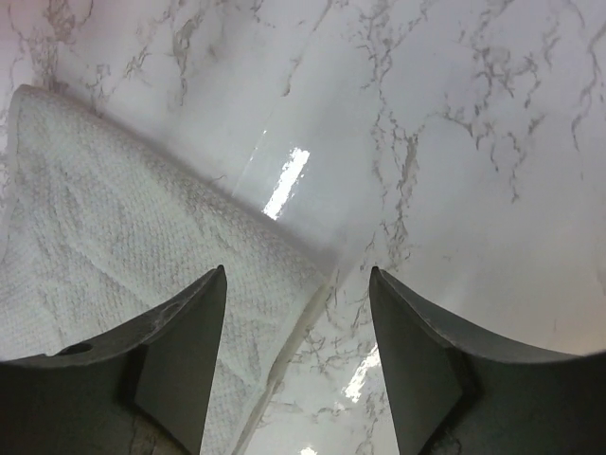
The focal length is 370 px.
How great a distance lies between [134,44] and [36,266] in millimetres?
183

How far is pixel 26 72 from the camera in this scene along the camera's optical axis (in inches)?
10.22

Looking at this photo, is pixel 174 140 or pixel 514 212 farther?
pixel 174 140

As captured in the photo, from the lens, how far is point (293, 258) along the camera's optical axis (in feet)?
0.694

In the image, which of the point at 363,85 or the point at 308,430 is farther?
the point at 308,430

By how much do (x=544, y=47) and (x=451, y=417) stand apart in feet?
0.549

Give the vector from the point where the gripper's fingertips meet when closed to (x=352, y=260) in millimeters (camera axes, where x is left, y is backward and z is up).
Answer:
(-30, -52, 4)

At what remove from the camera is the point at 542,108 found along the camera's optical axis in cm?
16.5

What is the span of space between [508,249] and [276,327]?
0.433 feet

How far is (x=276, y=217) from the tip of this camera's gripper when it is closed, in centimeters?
7.0

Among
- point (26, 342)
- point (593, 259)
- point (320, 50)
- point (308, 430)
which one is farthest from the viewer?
point (26, 342)

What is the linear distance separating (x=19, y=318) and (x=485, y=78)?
14.36 inches

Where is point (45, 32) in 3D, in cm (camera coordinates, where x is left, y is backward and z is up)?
(17.4, -24.9, 13.3)

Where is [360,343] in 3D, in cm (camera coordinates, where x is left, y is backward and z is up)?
(-3.3, -20.5, -6.4)

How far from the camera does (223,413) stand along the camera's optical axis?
0.241m

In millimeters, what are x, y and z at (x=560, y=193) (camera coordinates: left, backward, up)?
(-118, -167, 16)

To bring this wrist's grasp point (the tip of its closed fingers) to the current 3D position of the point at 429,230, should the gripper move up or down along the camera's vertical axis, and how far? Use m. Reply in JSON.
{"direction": "up", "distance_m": 0.020}

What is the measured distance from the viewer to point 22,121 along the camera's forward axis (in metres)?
0.265

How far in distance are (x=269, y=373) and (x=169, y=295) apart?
3.22 inches

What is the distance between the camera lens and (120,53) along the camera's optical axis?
233mm

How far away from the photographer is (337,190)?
7.84 inches

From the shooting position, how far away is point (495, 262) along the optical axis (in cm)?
17.8

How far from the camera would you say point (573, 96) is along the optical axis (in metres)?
0.161

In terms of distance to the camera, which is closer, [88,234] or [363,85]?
[363,85]

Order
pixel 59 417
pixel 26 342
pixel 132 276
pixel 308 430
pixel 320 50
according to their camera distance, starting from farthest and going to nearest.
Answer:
pixel 26 342
pixel 132 276
pixel 308 430
pixel 320 50
pixel 59 417

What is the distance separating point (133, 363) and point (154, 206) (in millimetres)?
182

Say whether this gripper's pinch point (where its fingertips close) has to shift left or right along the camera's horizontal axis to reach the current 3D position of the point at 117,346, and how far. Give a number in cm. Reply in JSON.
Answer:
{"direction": "left", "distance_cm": 3.6}
